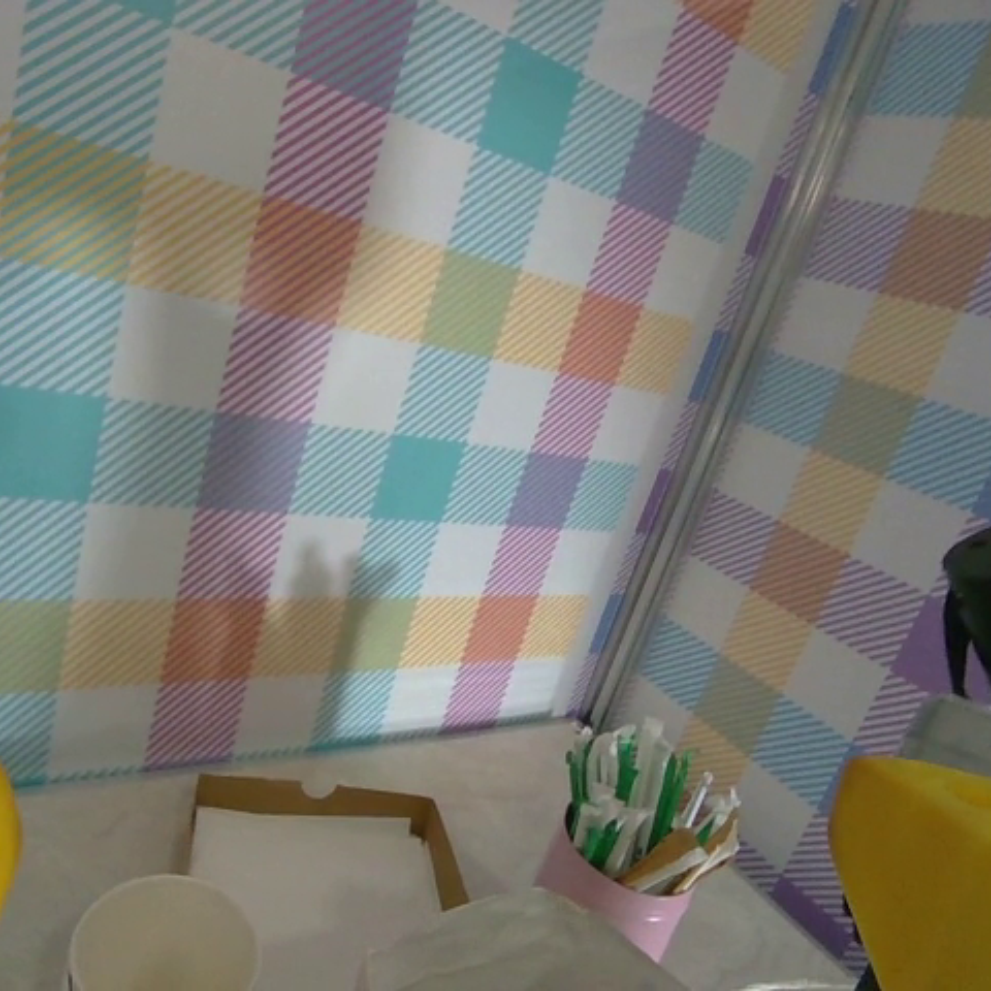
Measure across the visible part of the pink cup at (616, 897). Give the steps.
Physical size ≈ 9.7 cm
Opposite edges: (544, 861), (675, 927)
Size in pixels = sqrt((675 - 544)^2 + (927 - 861)^2) = 147 px
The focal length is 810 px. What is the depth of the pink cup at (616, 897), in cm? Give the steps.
Depth = focal length * physical size / size in pixels = 810 * 9.7 / 147 = 53.4 cm
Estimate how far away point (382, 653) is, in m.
0.872
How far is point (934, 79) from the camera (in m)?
0.821
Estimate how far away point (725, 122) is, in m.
0.834
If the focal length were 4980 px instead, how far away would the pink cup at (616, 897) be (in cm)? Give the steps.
Depth = focal length * physical size / size in pixels = 4980 * 9.7 / 147 = 328.6 cm
